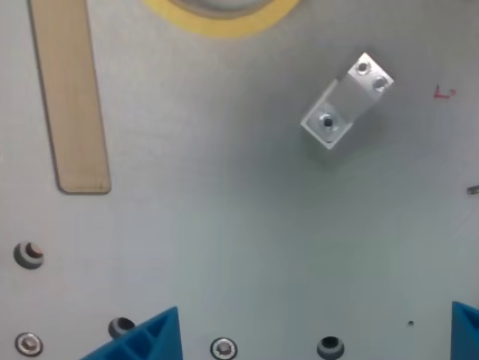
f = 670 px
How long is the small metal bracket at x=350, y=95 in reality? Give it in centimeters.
5.1 cm
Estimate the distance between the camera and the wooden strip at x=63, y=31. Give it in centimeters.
36.7 cm
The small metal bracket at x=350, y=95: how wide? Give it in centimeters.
2.2 cm
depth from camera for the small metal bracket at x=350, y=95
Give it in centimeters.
35.4 cm
